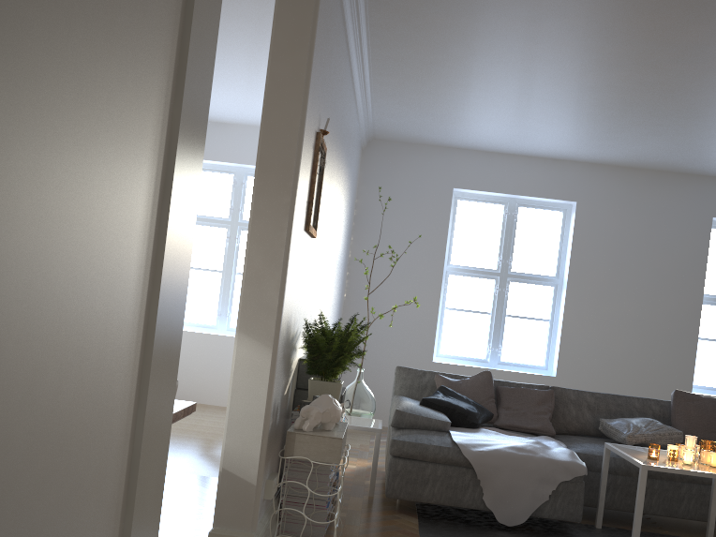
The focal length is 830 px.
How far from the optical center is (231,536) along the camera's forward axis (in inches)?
127

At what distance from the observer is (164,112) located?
1.02 metres

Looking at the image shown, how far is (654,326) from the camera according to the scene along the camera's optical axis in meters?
8.05

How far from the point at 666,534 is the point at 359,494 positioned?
71.9 inches

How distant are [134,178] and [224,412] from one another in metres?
7.02

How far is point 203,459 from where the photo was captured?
17.8 ft

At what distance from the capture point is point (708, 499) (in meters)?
4.91

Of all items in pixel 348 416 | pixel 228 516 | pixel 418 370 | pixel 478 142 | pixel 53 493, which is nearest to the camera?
pixel 53 493

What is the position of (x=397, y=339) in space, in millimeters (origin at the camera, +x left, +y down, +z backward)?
(-390, 700, -8125)

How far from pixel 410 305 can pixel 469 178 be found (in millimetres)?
1369

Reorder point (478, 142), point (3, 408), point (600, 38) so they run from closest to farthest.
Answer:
point (3, 408)
point (600, 38)
point (478, 142)

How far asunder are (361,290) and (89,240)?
7.36 metres

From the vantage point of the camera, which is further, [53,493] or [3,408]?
[53,493]

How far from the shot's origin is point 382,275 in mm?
8160

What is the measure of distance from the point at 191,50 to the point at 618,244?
7540mm

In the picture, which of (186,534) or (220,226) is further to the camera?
(220,226)

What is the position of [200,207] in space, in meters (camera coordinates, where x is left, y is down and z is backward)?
(1.61, -0.62, -8.51)

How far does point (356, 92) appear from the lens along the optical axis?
20.2 feet

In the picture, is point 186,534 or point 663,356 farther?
point 663,356

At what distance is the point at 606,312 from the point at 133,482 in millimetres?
7536

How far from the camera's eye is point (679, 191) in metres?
8.11

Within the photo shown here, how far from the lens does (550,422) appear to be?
554 cm

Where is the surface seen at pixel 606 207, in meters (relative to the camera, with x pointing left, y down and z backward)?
(-2.41, -0.59, -8.12)
